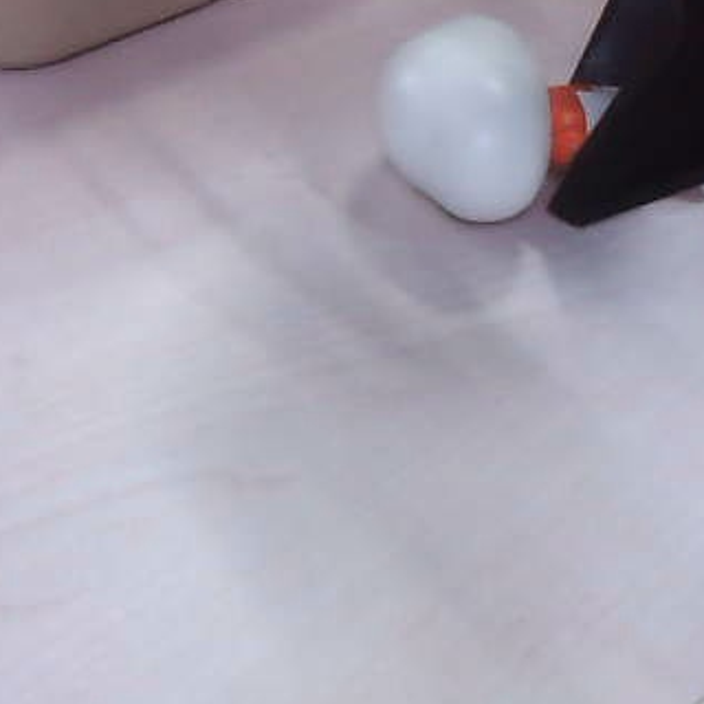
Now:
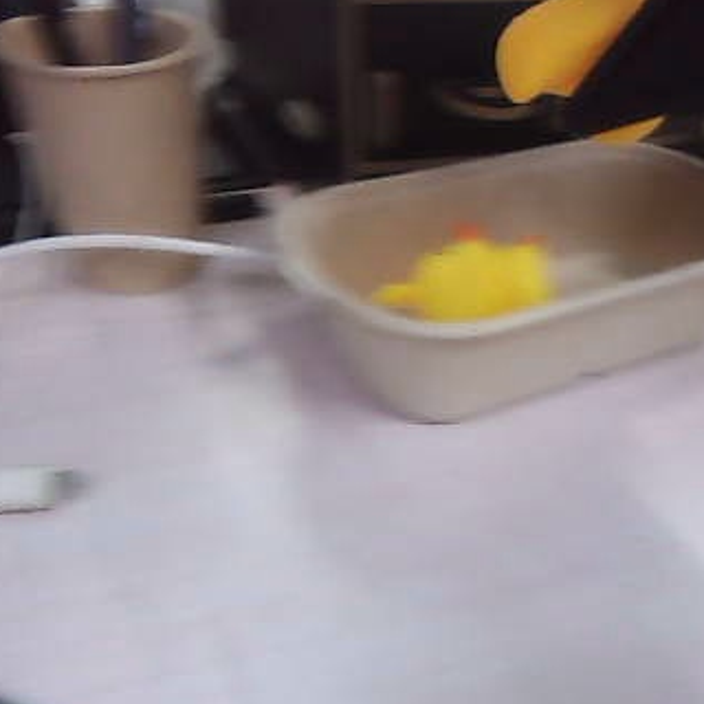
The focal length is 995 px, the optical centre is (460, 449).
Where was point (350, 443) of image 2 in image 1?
out of view
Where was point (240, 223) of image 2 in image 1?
out of view
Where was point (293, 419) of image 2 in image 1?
out of view
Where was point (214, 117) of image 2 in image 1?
out of view
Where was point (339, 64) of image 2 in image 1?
out of view
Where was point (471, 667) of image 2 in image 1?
[68, 351]
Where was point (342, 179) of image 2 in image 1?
out of view
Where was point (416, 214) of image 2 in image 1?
out of view
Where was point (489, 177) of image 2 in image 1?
out of view
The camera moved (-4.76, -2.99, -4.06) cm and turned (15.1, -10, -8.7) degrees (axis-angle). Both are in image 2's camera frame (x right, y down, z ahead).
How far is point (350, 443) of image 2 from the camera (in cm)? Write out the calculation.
Match in image 1: out of view, so can't triangulate
Estimated depth ~ 33.2 cm
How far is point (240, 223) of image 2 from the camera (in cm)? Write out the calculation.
Match in image 1: out of view, so can't triangulate
Estimated depth ~ 45.4 cm
